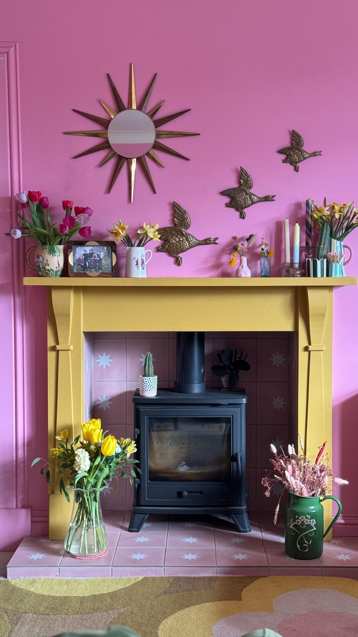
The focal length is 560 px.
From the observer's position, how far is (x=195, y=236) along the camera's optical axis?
99.8 inches

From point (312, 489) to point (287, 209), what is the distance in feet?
4.05

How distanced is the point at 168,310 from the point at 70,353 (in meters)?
0.48

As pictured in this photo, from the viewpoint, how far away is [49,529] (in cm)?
249

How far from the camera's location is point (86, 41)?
2.48 meters

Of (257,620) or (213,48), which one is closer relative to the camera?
(257,620)

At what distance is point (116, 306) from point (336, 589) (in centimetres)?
145

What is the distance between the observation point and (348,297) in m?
2.56

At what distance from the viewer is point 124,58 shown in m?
2.48

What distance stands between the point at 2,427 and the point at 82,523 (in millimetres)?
600

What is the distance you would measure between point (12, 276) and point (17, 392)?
0.53m

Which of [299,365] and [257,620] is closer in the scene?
[257,620]

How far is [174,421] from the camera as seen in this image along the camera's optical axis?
2.59 metres

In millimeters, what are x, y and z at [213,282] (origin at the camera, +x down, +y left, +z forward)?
(-157, -148, 2395)

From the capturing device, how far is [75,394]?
249 centimetres

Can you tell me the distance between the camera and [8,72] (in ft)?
8.13

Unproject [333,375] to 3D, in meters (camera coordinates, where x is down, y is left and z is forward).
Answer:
(0.27, -0.72, 2.58)

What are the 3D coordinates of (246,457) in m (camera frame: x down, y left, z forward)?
(0.70, -0.34, 2.79)

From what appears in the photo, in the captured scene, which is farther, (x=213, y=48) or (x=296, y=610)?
(x=213, y=48)

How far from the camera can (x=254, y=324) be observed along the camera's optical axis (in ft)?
8.16

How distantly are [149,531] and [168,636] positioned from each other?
72cm
